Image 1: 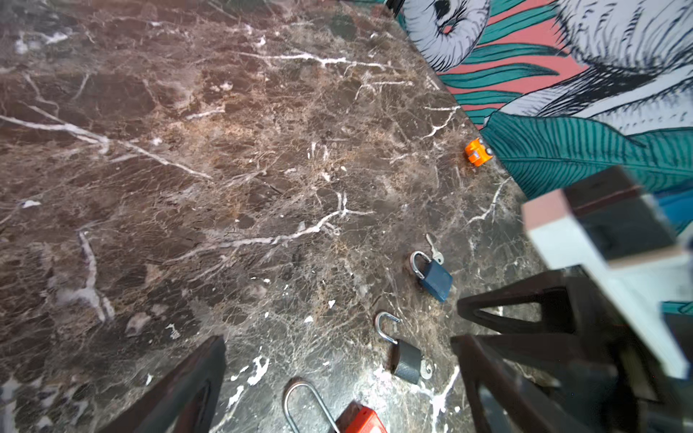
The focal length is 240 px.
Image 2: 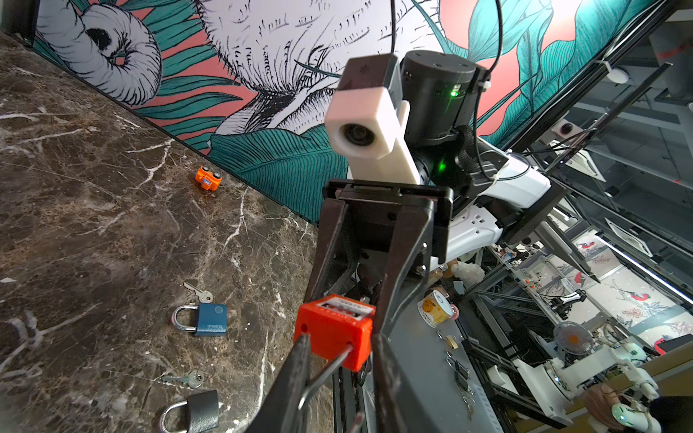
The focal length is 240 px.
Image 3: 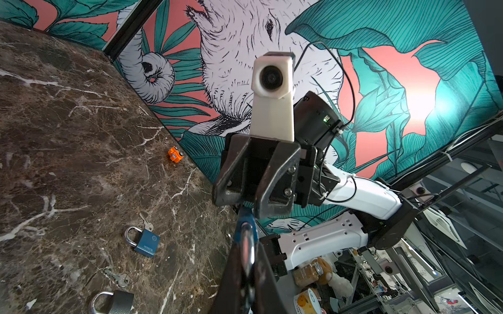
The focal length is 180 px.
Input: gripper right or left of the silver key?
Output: Right.
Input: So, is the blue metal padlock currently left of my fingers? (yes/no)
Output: Yes.
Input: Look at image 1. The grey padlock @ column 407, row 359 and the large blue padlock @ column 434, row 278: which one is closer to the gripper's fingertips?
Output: The grey padlock.
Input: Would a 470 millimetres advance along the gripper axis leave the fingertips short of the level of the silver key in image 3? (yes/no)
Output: No.
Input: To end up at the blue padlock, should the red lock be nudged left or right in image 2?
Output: Left.
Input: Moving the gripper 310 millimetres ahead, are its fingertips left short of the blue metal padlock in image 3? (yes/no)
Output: No.
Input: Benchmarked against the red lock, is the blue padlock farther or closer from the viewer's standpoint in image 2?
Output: Farther.
